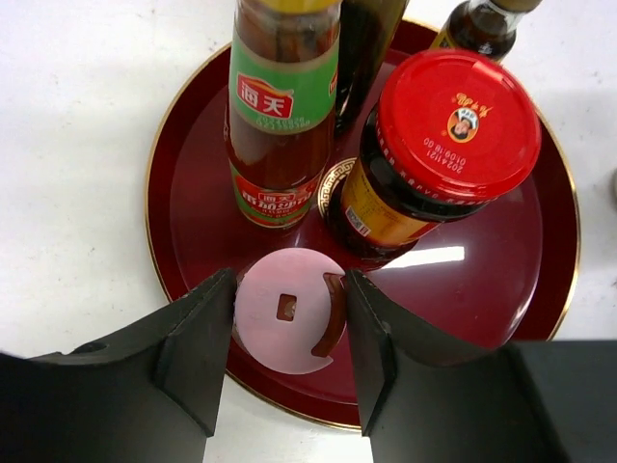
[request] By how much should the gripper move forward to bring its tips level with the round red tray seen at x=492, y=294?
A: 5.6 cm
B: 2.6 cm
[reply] A: 5.6 cm
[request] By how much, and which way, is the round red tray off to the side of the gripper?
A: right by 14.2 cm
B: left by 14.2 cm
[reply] A: right by 14.2 cm
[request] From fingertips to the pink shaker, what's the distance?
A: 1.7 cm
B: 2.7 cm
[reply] A: 1.7 cm
